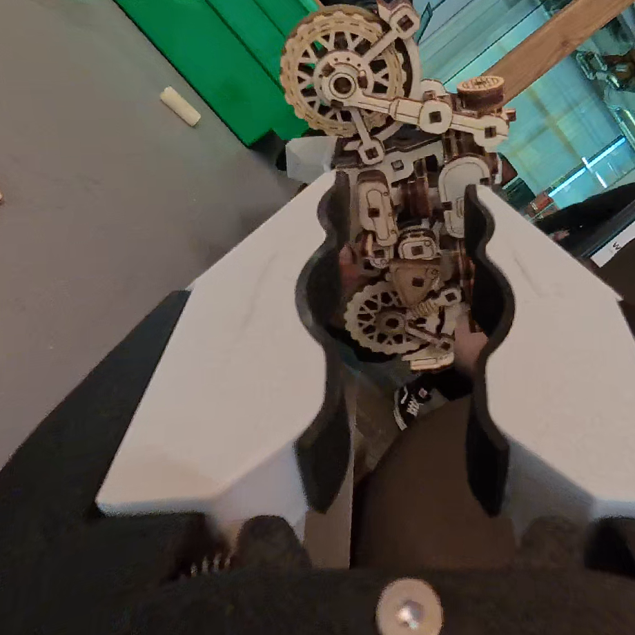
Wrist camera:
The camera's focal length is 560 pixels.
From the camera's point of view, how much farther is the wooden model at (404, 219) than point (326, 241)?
5.7 centimeters
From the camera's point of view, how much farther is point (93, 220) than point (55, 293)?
3.6 centimeters
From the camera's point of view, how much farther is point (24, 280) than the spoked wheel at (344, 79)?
4.3 centimeters
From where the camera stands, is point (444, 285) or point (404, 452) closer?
Point (444, 285)
